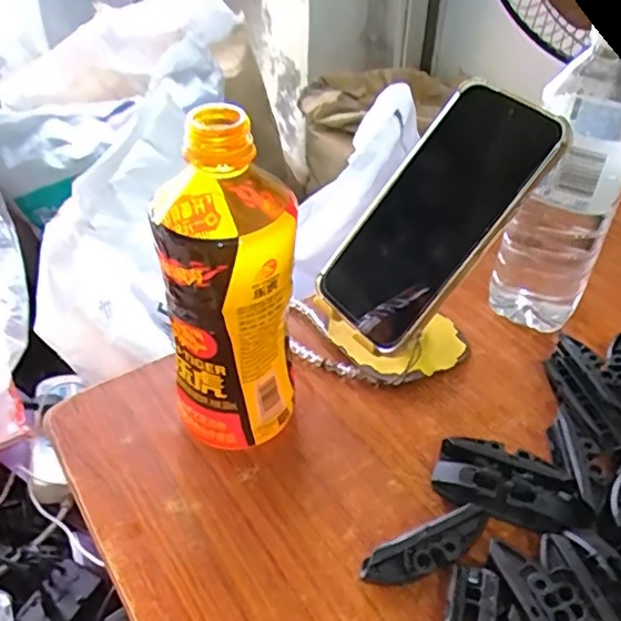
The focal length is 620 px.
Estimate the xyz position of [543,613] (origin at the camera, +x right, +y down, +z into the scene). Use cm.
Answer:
(10.5, 13.7, 27.9)

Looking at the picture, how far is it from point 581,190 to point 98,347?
1.170 feet

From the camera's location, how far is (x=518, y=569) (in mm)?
296

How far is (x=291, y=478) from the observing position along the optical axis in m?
0.354

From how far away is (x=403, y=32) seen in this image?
133.7 centimetres

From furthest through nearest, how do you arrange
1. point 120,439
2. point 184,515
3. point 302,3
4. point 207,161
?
point 302,3
point 120,439
point 184,515
point 207,161

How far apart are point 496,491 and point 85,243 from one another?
50.9 cm

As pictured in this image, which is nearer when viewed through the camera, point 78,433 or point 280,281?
point 280,281

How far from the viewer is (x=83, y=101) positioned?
1055 millimetres

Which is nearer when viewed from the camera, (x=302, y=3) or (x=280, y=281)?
(x=280, y=281)

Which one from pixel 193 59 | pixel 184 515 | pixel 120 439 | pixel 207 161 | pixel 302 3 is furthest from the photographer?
pixel 302 3

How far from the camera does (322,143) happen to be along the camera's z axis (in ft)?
3.955

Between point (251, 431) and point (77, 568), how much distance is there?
35.7cm

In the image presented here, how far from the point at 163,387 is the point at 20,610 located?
0.311m

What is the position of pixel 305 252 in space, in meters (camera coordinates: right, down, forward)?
(-0.005, -0.060, 0.643)

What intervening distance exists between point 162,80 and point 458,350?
73.1cm

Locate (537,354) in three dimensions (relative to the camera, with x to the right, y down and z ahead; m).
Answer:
(0.160, 0.031, 0.439)

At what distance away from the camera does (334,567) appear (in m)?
0.315

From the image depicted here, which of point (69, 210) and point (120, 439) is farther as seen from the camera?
point (69, 210)

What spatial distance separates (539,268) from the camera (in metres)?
0.416

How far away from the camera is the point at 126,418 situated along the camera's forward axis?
389mm

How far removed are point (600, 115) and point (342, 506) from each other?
304 millimetres

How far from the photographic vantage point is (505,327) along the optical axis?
1.507ft
